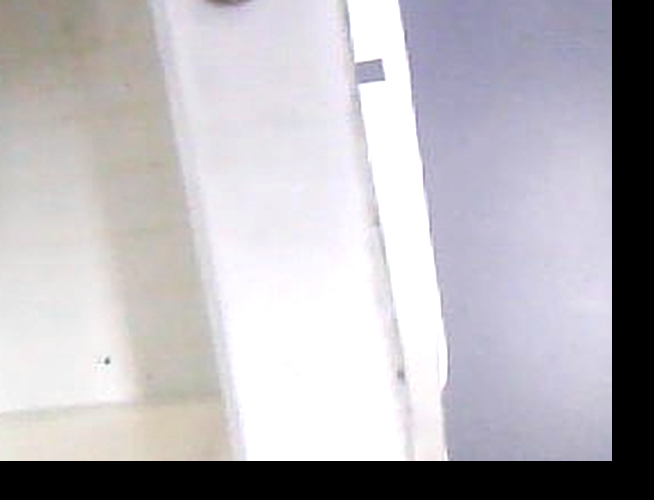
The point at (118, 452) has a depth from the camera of 30.9cm.
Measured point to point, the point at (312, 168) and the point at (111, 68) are 24.4cm apart.
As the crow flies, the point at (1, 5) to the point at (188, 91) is 24.5cm.
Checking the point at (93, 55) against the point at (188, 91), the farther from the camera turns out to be the point at (93, 55).
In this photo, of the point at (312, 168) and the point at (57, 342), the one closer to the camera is the point at (312, 168).
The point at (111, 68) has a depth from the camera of 32.6cm.
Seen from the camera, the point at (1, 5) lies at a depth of 31.4cm.
